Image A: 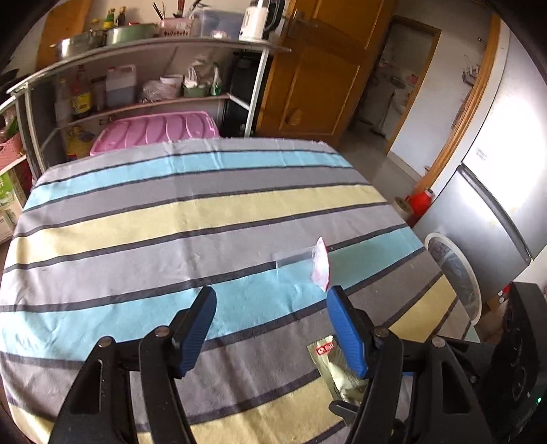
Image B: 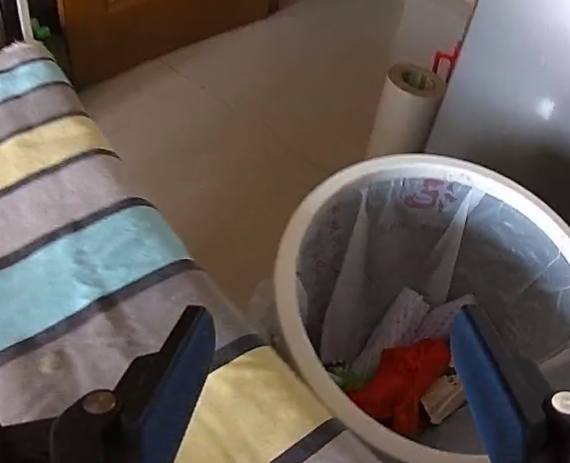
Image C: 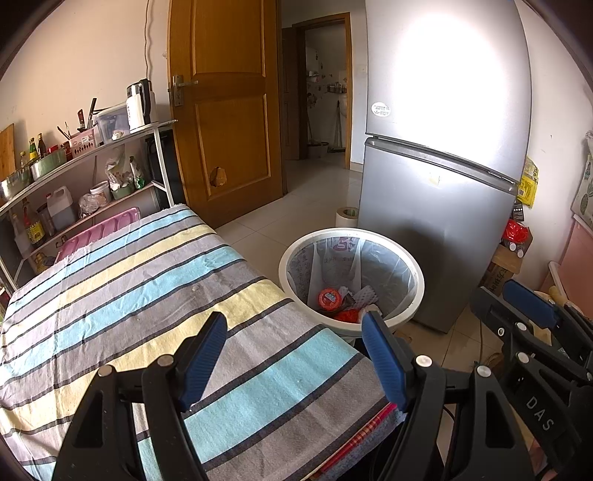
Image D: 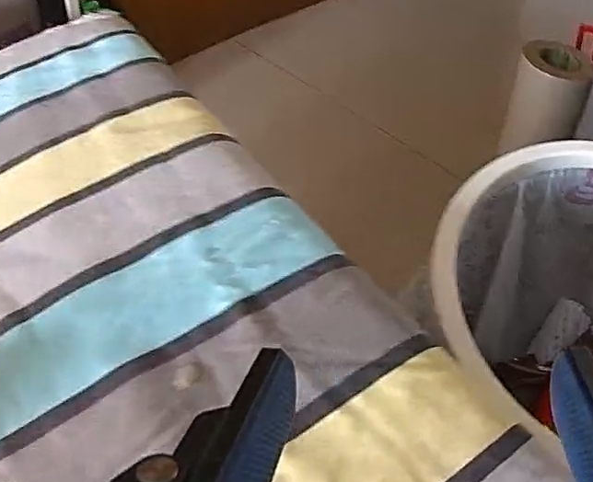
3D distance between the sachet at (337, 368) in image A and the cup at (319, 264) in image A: 9 cm
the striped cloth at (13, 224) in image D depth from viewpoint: 26 cm
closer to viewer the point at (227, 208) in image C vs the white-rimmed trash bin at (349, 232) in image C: the white-rimmed trash bin at (349, 232) in image C
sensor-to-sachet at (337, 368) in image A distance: 13 cm
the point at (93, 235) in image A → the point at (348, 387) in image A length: 27 cm
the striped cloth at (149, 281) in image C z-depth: 28 cm
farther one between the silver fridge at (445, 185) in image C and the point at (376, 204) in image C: the point at (376, 204) in image C
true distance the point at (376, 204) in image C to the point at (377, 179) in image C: 8 cm
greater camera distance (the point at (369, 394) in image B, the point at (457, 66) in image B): the point at (457, 66) in image B
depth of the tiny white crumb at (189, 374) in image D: 21 cm
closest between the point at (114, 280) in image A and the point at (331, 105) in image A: the point at (114, 280) in image A
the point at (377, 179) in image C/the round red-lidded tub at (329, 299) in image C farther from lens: the point at (377, 179) in image C
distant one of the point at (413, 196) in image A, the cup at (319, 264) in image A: the point at (413, 196) in image A
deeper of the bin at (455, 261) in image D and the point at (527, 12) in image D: the point at (527, 12) in image D
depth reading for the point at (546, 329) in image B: 32 cm
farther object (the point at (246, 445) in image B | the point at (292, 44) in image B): the point at (292, 44) in image B
